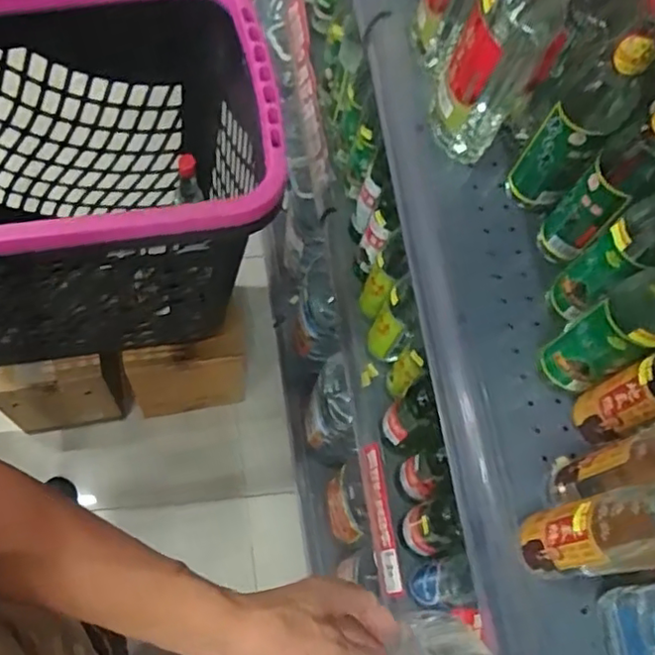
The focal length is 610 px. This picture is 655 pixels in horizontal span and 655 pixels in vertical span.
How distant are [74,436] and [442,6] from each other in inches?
42.69

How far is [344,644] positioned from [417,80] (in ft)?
1.849

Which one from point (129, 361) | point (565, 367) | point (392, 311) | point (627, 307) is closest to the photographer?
point (627, 307)

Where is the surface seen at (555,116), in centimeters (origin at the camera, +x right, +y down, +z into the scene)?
(17.6, -16.2, 58.6)

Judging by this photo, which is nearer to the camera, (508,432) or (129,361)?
(508,432)

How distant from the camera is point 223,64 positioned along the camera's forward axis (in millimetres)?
973

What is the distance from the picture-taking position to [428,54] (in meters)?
0.686

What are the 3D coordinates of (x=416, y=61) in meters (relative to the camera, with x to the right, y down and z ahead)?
(0.079, -0.257, 0.708)

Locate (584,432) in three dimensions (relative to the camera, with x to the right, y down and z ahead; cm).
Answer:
(20.7, 9.4, 55.2)

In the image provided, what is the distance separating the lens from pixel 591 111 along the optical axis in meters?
0.573

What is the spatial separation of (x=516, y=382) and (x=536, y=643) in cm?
22.6

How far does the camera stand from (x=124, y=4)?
2.820ft

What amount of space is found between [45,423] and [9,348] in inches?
12.21

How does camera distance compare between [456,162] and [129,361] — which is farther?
[129,361]

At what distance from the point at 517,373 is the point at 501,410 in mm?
36

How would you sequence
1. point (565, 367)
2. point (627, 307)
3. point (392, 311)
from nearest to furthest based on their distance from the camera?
point (627, 307), point (565, 367), point (392, 311)

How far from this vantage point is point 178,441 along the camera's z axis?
1.352 m

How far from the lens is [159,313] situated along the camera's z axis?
103.0cm

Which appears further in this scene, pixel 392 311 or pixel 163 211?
pixel 392 311

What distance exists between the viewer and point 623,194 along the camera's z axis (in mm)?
555

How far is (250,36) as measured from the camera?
2.732 ft

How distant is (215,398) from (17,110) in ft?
2.204

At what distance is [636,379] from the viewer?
495mm
